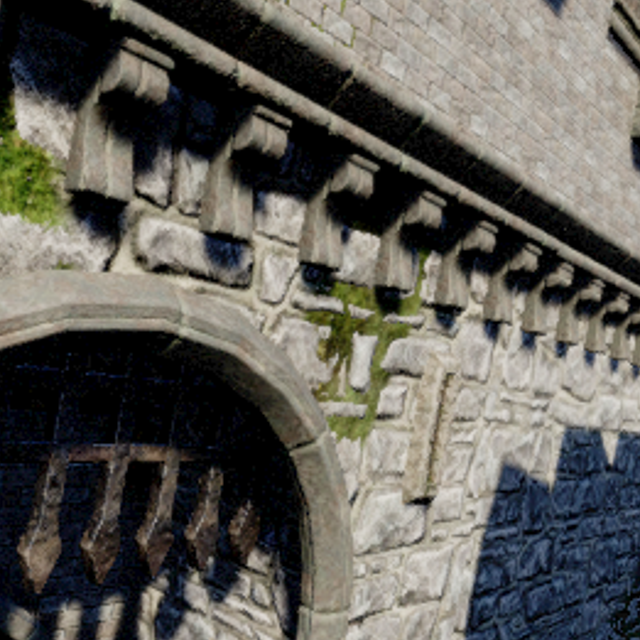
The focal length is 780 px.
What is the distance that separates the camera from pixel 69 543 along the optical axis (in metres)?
7.77

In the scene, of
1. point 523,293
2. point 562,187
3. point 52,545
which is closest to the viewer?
point 52,545

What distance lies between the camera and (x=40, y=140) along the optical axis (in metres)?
4.46

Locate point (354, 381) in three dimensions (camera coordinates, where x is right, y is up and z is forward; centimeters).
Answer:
(31, -56, 681)

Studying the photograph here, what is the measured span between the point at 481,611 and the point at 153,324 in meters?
6.44

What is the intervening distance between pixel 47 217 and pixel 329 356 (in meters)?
2.72

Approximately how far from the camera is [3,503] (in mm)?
7206

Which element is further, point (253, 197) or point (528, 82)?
point (528, 82)

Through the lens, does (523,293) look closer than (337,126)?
No

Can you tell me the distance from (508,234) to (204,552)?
13.9 feet

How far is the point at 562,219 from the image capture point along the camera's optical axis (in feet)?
27.7

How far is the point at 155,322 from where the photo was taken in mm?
4864

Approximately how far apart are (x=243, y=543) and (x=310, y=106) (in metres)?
3.75

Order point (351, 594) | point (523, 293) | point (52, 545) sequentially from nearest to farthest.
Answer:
point (52, 545), point (351, 594), point (523, 293)

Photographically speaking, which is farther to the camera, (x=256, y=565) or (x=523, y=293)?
(x=523, y=293)

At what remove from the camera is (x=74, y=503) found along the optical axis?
7.77 m

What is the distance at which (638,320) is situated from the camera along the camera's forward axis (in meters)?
11.2

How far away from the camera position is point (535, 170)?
7816 millimetres

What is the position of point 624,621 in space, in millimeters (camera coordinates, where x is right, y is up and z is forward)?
(5544, -5508, 13672)

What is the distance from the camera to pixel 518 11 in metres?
7.20

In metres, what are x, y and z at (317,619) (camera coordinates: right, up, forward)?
(-0.01, -2.61, 6.62)

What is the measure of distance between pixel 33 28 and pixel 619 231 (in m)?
7.54

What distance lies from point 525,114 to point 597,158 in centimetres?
187
